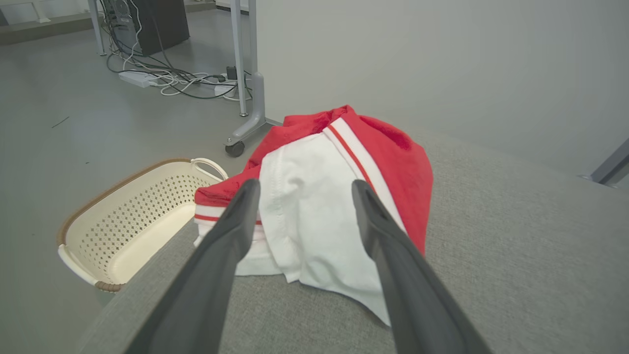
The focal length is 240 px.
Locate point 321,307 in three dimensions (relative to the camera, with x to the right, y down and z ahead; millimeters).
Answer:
(6, 97, 169)

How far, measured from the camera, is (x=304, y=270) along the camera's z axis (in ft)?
0.556

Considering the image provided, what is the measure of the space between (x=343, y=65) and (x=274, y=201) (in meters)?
0.607

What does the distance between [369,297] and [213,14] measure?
306.9 cm

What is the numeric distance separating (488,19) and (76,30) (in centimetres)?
260.6

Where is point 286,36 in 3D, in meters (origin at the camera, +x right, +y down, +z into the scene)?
(-0.081, -0.398, 0.705)

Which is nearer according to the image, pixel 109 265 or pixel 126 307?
pixel 126 307

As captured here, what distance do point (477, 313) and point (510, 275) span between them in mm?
51

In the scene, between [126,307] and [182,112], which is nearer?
[126,307]

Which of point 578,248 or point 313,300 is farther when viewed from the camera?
point 578,248

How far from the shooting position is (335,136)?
184 millimetres

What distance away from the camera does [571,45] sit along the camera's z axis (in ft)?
1.464

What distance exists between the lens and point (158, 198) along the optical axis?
59.4 cm

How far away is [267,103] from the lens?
894 millimetres

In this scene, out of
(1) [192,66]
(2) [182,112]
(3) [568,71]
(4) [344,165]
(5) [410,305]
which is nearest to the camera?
(5) [410,305]

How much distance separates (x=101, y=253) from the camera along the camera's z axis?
18.98 inches

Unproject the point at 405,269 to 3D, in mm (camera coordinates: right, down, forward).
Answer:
(25, 27, 65)

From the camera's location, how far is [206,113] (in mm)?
1036

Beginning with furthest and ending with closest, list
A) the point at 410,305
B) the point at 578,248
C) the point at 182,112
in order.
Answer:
the point at 182,112
the point at 578,248
the point at 410,305

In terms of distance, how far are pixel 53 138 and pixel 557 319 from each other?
1.329 meters

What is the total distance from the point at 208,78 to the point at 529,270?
143.2cm

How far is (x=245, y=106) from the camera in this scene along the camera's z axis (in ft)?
3.450

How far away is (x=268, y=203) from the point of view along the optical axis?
0.574 ft
